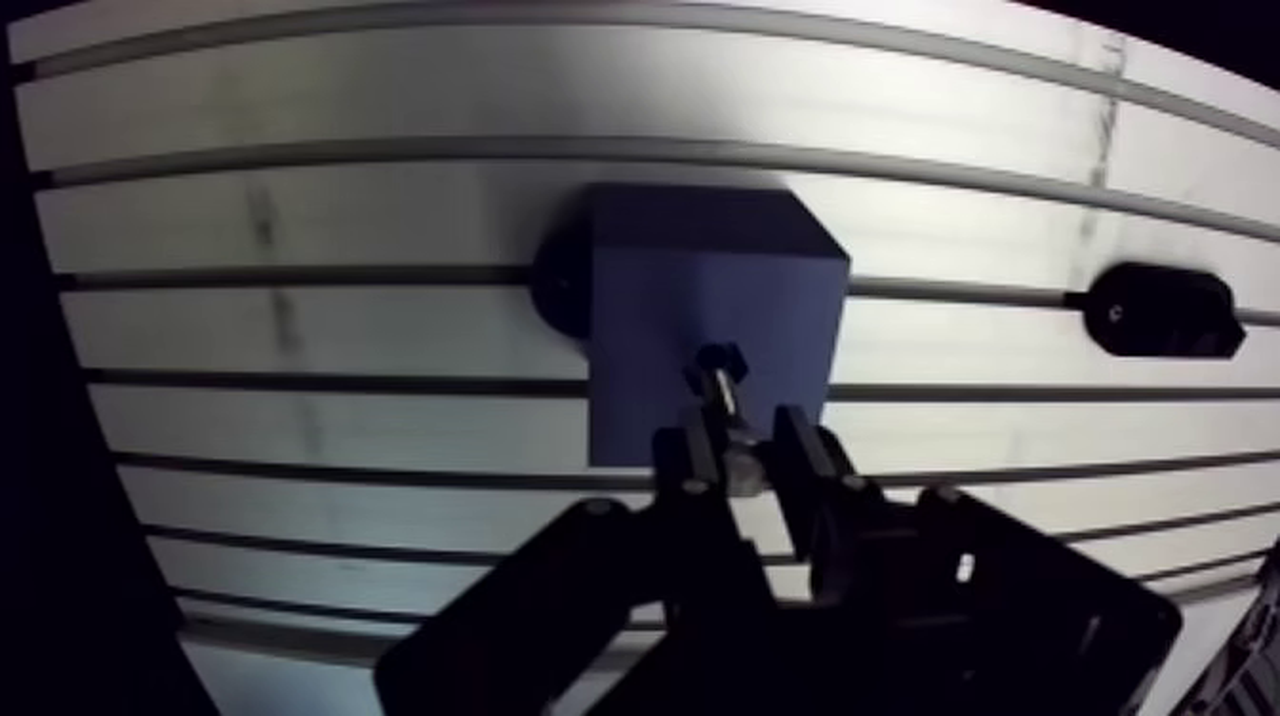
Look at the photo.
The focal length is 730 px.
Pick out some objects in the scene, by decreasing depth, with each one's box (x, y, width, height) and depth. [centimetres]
dark blue round object: [530, 208, 62, 133], 26.3 cm
dark blue box: [585, 185, 265, 282], 20.2 cm

